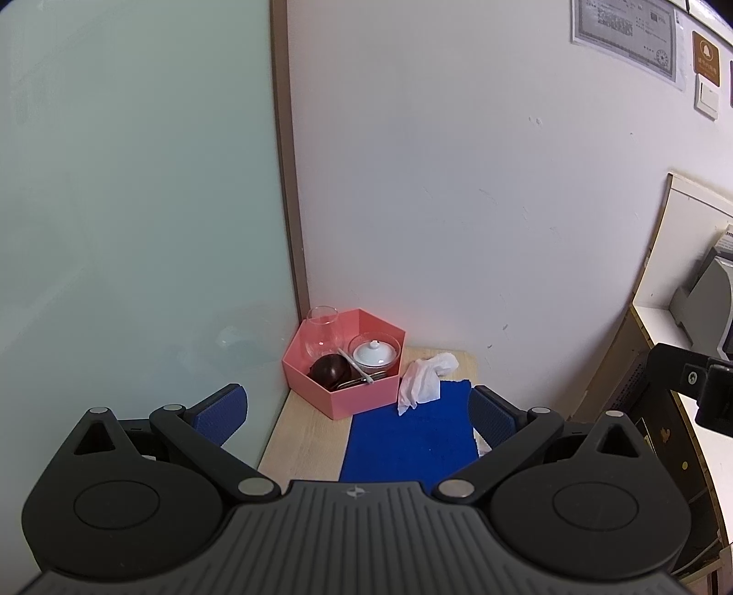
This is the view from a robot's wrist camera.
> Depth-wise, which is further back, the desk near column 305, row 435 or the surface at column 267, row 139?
The desk near column 305, row 435.
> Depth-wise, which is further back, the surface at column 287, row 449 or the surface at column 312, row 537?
The surface at column 287, row 449.
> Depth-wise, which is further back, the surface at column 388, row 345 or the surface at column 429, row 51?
The surface at column 388, row 345.
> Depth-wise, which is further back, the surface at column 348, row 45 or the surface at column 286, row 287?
The surface at column 286, row 287.
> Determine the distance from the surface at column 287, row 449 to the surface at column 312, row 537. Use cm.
62.9cm.
